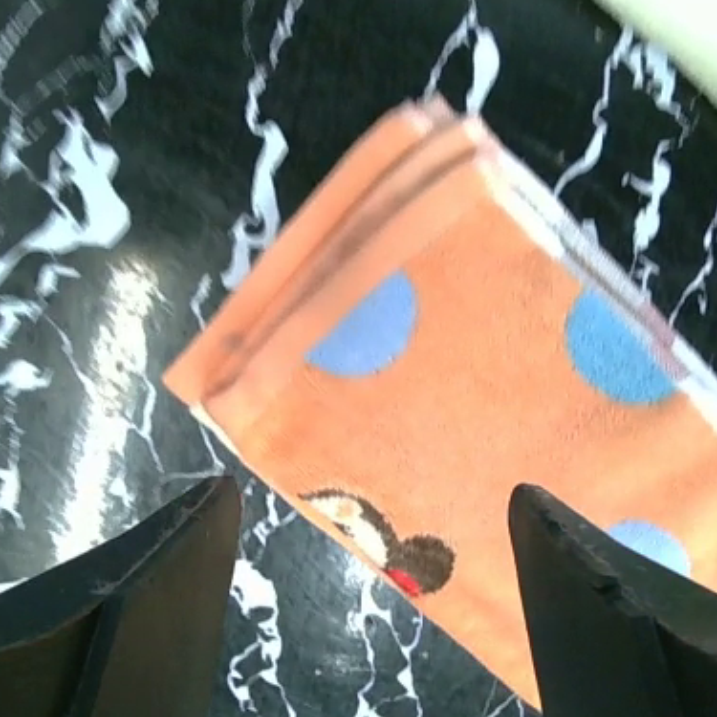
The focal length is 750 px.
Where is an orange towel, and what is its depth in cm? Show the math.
Position in the image: (433, 345)
Edges: (406, 591), (668, 329)
Size in pixels = √((668 - 406)² + (591 - 329)²) = 371 px
Actual size ≈ 12.3 cm
Depth = focal length · actual size / size in pixels = 750 · 12.3 / 371 = 24.9 cm
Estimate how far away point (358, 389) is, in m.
0.23
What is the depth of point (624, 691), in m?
0.09
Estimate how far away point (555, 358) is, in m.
0.24
